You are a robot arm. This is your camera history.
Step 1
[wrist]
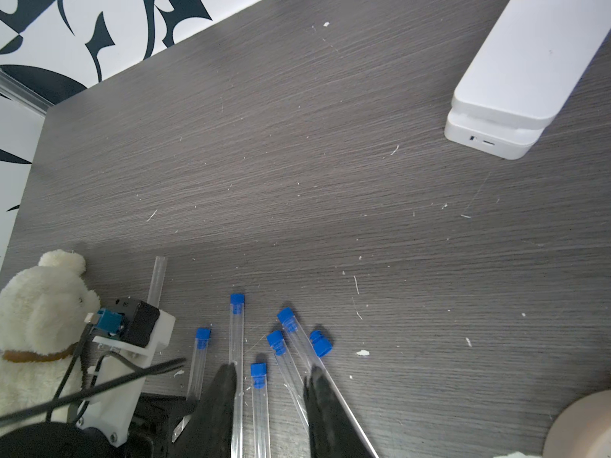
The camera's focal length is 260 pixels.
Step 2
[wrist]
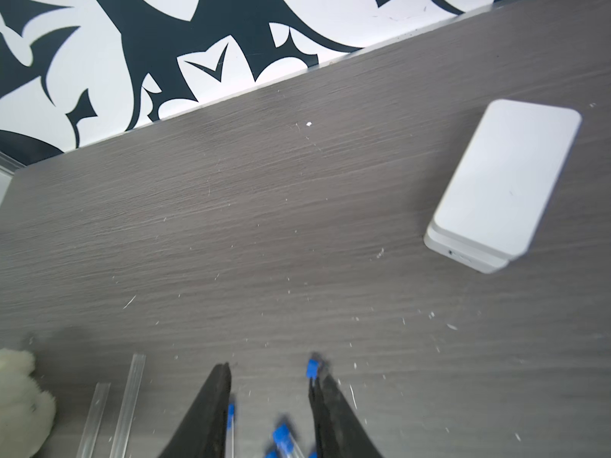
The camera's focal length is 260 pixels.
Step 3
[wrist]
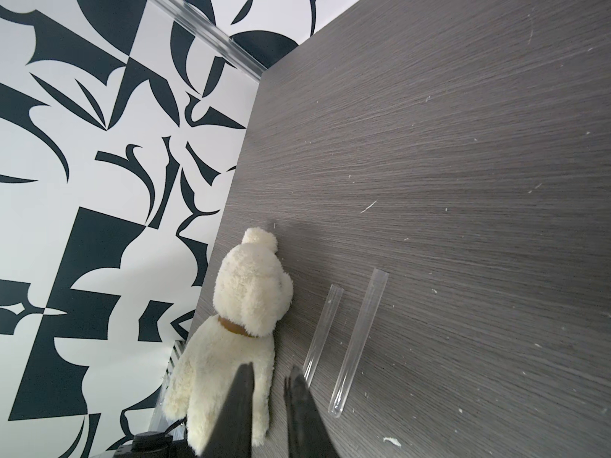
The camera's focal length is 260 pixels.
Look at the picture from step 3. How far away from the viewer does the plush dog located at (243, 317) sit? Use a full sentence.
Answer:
The plush dog located at (243, 317) has a depth from the camera of 29.2cm.
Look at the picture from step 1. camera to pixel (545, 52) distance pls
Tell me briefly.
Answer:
In camera coordinates, pixel (545, 52) has a depth of 20.6cm.
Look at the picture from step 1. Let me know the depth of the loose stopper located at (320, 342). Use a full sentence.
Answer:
From the look of it, the loose stopper located at (320, 342) is 24.0cm from the camera.
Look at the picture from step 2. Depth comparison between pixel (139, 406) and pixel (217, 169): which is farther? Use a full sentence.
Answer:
Ranking pixel (139, 406) and pixel (217, 169) by depth, the farther comes out as pixel (217, 169).
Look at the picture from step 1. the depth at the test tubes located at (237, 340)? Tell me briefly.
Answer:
The test tubes located at (237, 340) sit 27.5cm from the camera.
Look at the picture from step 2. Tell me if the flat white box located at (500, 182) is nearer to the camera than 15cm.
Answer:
no
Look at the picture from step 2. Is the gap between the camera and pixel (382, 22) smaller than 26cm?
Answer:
no
